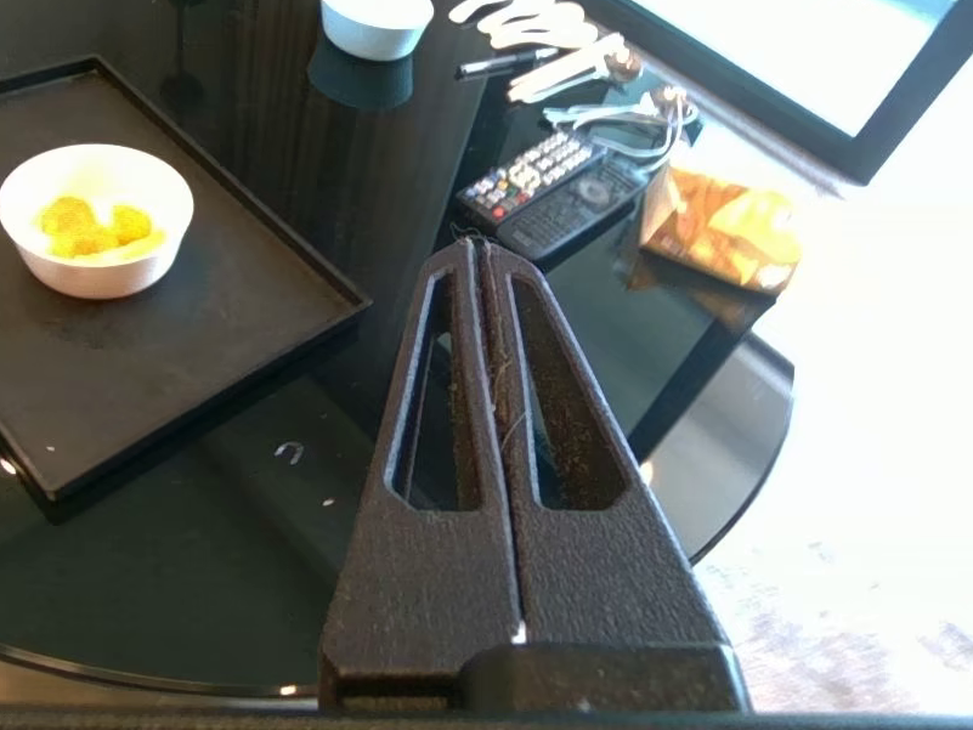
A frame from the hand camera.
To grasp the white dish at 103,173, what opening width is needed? 11.8 cm
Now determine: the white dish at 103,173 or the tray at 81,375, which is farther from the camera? the white dish
